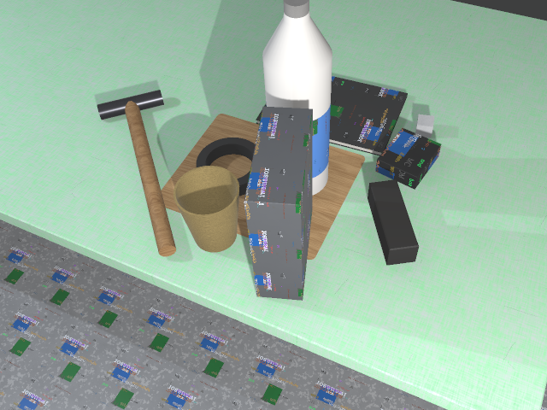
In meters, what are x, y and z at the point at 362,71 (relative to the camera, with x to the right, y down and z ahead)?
(0.161, -0.242, 1.096)

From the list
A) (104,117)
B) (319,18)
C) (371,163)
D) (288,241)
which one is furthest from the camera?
(319,18)

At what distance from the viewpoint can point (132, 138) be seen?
3.235ft

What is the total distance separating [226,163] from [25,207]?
318 millimetres

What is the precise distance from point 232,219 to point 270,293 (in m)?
0.111

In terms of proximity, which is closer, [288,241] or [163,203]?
[288,241]

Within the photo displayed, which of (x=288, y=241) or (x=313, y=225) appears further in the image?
(x=313, y=225)

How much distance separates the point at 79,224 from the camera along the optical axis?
907mm

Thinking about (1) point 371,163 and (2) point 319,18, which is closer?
(1) point 371,163

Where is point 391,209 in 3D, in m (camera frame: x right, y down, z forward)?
(0.164, 0.007, 0.846)

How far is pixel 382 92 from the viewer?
3.422 feet

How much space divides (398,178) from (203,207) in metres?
0.298

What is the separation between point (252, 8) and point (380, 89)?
0.357 m

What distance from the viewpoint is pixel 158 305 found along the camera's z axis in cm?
155.7

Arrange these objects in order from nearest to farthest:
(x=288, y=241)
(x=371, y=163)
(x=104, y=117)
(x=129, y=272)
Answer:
(x=288, y=241), (x=129, y=272), (x=371, y=163), (x=104, y=117)

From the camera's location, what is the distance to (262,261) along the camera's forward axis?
744mm

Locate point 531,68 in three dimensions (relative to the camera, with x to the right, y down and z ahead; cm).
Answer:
(45.8, -24.3, 107.8)

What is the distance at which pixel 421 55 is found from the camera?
1116 mm

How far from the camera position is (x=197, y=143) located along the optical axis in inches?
39.36

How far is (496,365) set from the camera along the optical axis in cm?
73.9

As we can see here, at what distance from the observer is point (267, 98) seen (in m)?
0.798

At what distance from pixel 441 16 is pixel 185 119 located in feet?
1.800

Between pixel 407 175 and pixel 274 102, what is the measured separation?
249mm
